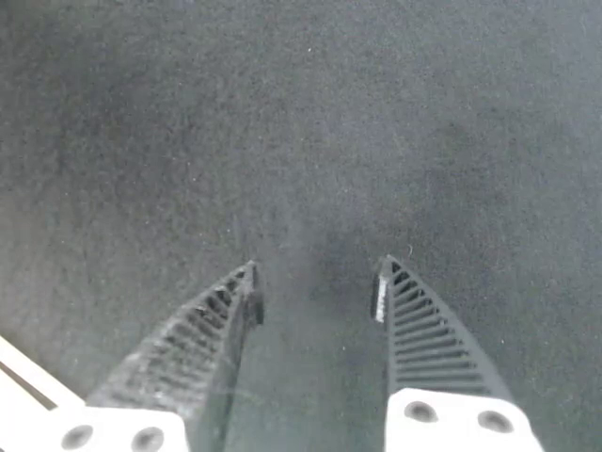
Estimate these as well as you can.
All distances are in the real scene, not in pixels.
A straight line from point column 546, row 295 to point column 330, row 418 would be 4 in long.
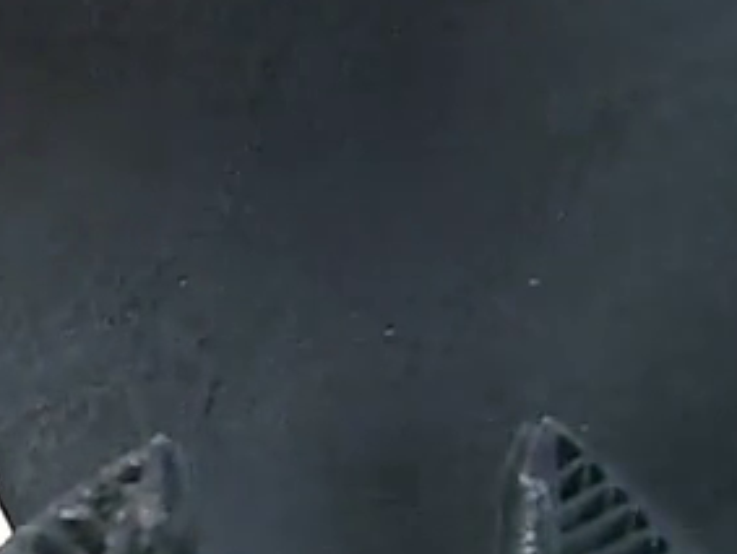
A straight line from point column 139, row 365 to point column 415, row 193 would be 2 in long.
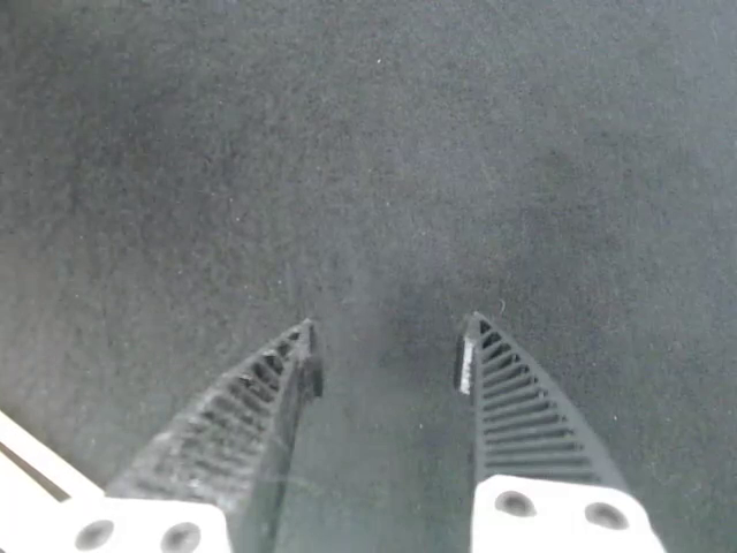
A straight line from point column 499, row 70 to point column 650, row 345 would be 5 in long.
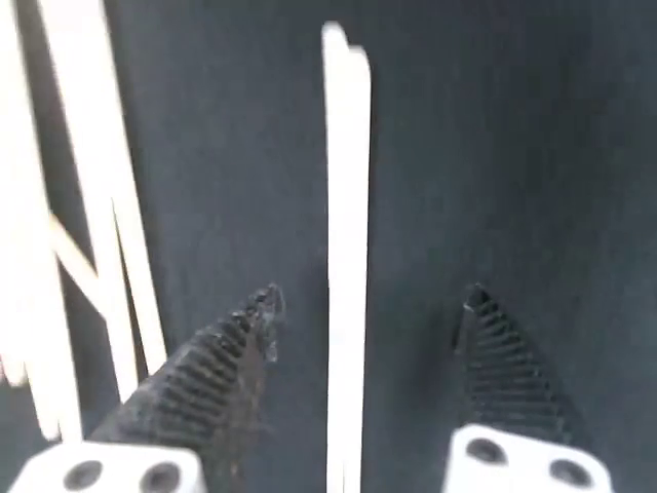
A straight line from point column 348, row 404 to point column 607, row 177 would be 4 in long.
